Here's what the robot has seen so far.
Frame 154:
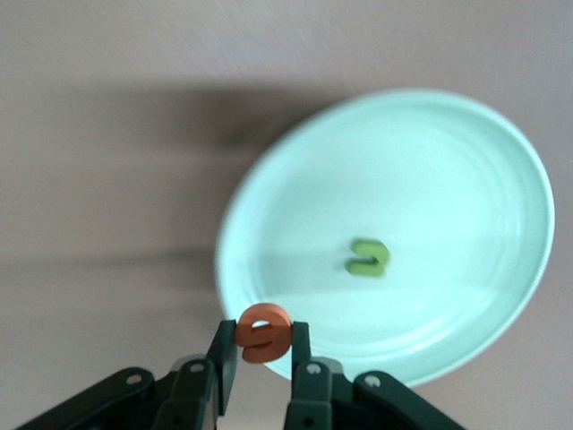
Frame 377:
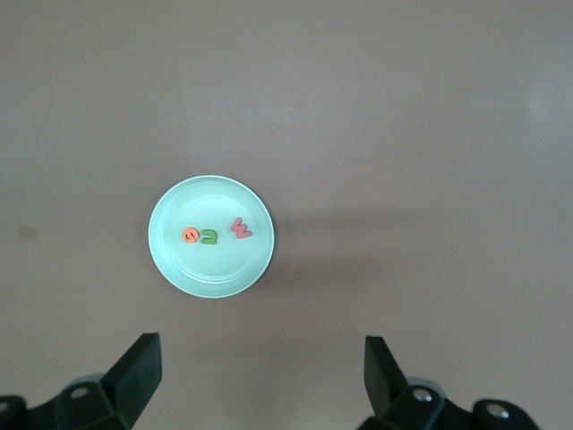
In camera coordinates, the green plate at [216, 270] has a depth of 57.1 centimeters.
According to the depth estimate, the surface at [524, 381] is 60.0 centimeters from the camera.
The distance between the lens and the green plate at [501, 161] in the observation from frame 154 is 19.4 centimeters.
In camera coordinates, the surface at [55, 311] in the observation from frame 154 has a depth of 22.4 centimeters.
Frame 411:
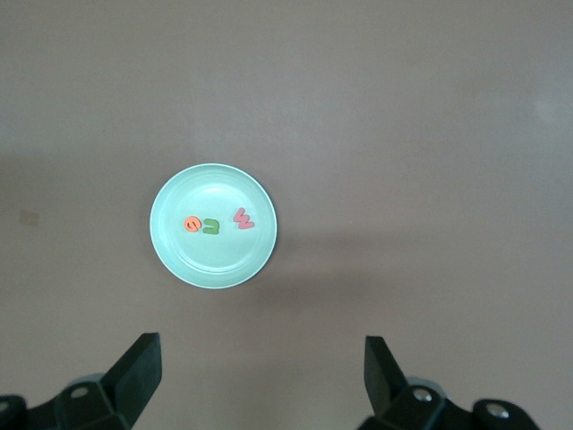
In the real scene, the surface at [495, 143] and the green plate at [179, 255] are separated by 53.6 centimeters, point to point.
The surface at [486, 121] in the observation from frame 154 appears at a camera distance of 17.5 centimeters.
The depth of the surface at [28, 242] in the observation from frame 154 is 20.5 centimeters.
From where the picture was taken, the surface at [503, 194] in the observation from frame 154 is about 20.7 centimeters away.
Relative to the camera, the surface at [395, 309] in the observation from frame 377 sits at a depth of 58.6 centimeters.
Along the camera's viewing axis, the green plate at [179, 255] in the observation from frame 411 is 55.9 centimeters out.
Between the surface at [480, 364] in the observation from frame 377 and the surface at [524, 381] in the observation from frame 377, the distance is 8.5 centimeters.
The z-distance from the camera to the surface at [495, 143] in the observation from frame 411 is 54.6 centimeters.
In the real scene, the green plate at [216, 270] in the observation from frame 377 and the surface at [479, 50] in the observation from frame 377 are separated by 53.8 centimeters, point to point.
